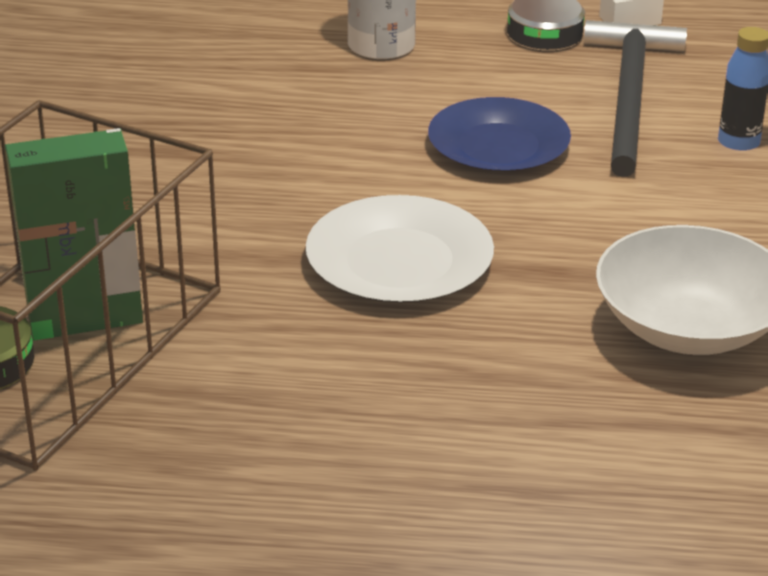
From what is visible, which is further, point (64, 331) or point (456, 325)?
point (456, 325)

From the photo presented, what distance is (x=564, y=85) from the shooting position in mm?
1903

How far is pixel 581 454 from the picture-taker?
1.416 metres

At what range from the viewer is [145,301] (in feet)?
4.849

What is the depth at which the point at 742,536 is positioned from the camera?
1.341 meters

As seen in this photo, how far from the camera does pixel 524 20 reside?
6.404 ft

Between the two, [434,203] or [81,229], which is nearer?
[81,229]

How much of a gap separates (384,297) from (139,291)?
21.2 centimetres

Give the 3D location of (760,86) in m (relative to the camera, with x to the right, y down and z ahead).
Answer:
(0.371, -0.198, 1.757)

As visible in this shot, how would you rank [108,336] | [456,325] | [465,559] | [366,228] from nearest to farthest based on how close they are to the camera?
[465,559], [108,336], [456,325], [366,228]

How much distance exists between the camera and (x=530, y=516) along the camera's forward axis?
1.358m

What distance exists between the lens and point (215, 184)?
173.8 centimetres

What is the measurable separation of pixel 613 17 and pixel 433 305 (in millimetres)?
566

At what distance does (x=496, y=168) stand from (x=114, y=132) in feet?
1.383

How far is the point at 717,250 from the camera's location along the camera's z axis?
5.220 ft

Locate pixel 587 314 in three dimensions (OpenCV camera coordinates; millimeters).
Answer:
(178, 23, 1569)

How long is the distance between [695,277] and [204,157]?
1.476 ft
